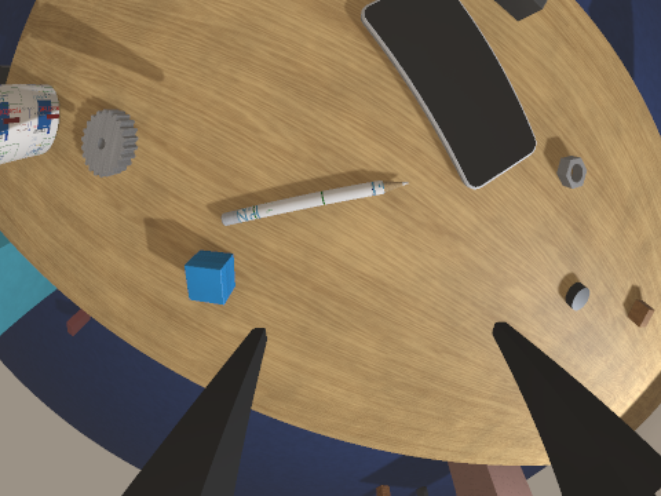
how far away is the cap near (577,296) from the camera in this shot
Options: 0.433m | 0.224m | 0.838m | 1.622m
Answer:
0.224m
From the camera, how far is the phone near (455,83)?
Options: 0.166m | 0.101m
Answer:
0.166m
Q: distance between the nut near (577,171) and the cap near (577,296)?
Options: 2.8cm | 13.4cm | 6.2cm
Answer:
13.4cm
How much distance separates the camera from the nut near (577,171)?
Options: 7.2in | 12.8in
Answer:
7.2in
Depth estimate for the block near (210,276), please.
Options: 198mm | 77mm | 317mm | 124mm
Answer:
198mm
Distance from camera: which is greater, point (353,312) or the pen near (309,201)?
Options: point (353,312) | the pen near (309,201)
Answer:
point (353,312)
